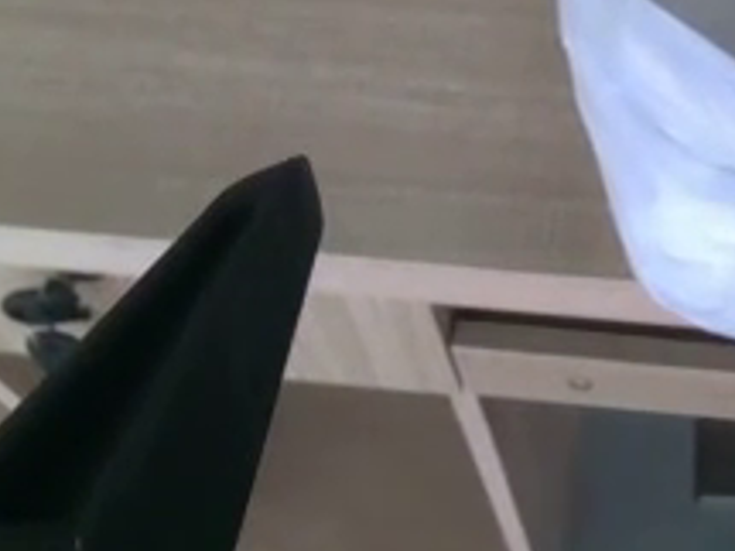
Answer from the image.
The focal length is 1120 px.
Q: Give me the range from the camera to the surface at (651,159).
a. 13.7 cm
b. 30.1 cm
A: b. 30.1 cm
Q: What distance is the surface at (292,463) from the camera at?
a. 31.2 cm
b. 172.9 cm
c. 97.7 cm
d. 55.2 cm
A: c. 97.7 cm
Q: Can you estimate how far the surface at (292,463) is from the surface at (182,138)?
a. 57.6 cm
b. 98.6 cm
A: a. 57.6 cm
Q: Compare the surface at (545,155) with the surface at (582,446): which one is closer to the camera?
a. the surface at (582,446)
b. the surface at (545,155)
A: b. the surface at (545,155)
